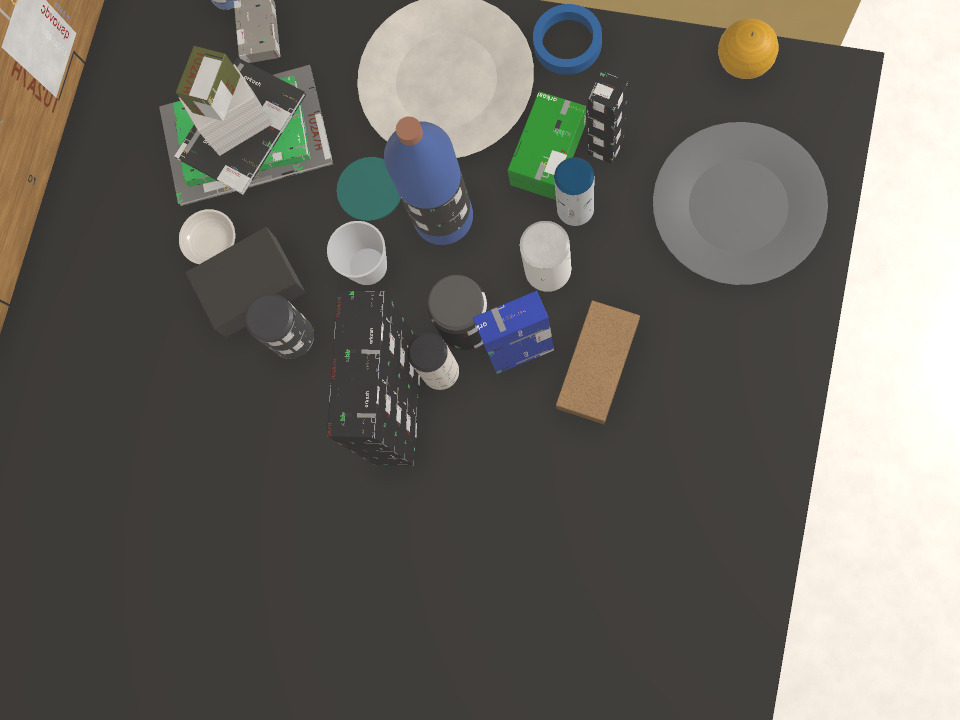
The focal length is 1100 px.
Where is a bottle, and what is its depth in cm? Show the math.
Pixel: (429, 180)
Edges: (399, 194), (458, 166)
Size in pixels = sqrt((458 - 399)**2 + (194 - 166)**2) = 65 px
Real size ~ 8.5 cm
Depth = focal length * real size / size in pixels = 1100 * 8.5 / 65 = 143.8 cm
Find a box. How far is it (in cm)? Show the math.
Pixel: (208, 83)
Edges: (196, 113), (219, 53)
Size in pixels = sqrt((219 - 196)**2 + (113 - 53)**2) = 64 px
Real size ~ 8.7 cm
Depth = focal length * real size / size in pixels = 1100 * 8.7 / 64 = 149.5 cm
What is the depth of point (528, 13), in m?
1.66
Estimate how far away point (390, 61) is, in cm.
165.4
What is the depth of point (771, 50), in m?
1.54
